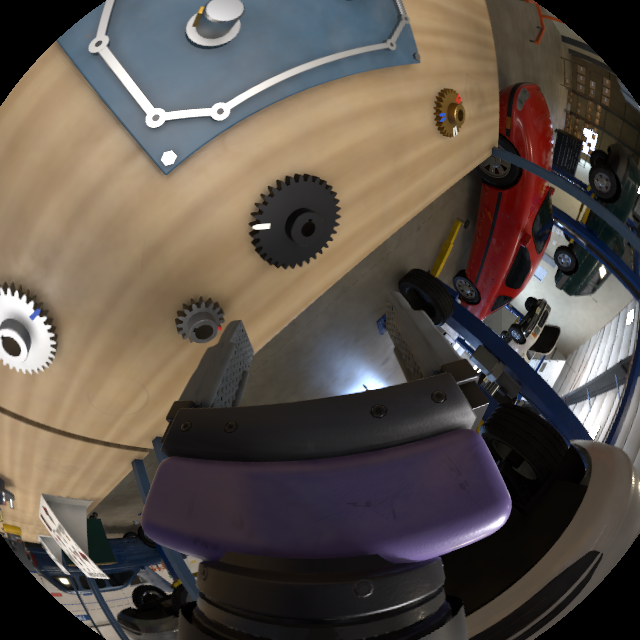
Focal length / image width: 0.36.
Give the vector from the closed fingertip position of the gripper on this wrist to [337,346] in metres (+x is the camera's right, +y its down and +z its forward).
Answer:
(0.192, 0.282, 2.324)

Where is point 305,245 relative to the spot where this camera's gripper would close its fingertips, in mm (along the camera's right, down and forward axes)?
(-13, -88, 101)

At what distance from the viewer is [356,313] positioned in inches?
89.45

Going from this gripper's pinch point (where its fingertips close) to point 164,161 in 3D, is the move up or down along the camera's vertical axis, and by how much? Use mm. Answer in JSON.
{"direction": "up", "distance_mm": 124}

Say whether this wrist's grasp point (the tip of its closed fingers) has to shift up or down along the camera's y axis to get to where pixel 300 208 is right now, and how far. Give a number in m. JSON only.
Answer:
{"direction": "up", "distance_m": 0.126}

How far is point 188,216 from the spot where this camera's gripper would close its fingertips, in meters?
0.16

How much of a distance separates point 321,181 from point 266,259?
111 mm

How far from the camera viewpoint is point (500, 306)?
305.2 centimetres

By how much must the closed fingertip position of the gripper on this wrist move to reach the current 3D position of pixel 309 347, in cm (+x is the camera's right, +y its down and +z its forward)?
(-9.5, 25.4, 199.8)

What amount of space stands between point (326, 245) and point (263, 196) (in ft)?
0.37

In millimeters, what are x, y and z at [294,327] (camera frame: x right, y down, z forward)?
(-202, 59, 1828)

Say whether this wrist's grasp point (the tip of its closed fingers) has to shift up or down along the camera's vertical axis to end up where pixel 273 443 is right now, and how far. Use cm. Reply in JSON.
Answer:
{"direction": "down", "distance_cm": 3.0}

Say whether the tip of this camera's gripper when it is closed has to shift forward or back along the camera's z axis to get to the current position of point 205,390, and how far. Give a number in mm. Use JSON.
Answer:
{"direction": "back", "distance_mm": 61}

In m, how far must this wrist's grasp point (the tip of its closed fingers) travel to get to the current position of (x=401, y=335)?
0.06

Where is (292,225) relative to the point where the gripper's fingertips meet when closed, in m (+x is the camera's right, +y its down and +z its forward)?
(-0.026, -0.102, 0.075)

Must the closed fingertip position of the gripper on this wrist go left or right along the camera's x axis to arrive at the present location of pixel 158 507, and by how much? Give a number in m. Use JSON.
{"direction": "left", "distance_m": 0.039}

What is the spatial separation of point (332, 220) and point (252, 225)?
0.343ft

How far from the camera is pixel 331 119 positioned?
187 mm

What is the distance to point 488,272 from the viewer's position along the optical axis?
2.66 meters

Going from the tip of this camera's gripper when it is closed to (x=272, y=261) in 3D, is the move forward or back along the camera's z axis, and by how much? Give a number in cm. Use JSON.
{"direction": "forward", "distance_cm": 10.8}
